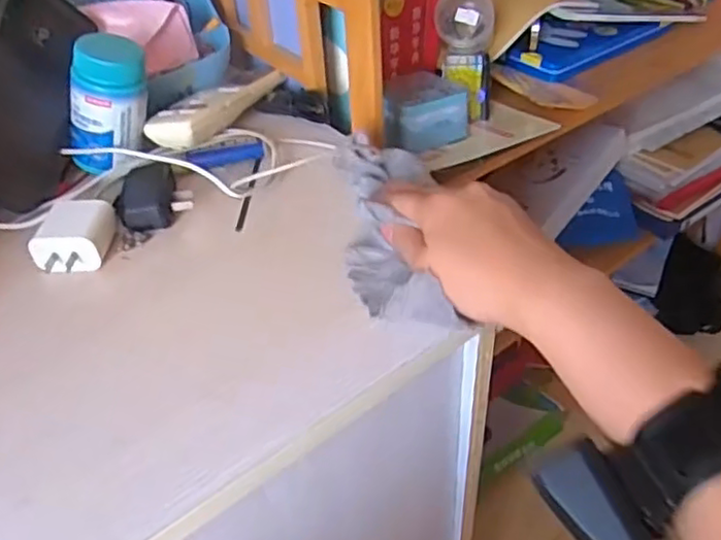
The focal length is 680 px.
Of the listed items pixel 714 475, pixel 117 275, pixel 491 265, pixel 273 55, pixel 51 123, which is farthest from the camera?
pixel 273 55

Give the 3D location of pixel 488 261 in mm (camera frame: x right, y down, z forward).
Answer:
(69, -5, 362)

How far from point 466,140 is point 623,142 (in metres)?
0.468

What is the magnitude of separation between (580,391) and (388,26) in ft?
1.434

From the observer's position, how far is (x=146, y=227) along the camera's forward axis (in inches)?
18.98

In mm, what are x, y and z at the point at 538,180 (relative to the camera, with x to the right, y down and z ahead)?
(259, -129, 972)

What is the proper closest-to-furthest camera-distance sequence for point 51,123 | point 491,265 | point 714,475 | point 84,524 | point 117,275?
point 714,475 < point 84,524 < point 491,265 < point 117,275 < point 51,123

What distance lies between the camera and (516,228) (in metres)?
0.366

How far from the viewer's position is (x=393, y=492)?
541 mm

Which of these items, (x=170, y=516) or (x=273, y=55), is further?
(x=273, y=55)

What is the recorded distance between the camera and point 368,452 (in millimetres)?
464

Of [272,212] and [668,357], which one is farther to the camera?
[272,212]

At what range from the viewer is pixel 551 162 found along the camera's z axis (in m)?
1.004

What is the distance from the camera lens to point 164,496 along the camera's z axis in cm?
33.0

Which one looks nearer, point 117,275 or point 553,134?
point 117,275

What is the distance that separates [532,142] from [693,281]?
703mm

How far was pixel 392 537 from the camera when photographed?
1.973ft

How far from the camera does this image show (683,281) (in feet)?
3.946

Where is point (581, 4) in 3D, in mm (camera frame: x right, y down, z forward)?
(251, -301, 759)

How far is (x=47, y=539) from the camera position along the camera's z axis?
0.317 metres

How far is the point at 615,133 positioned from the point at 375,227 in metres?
0.664

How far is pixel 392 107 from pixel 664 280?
82.3 cm

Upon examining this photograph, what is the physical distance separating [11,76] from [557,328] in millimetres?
409
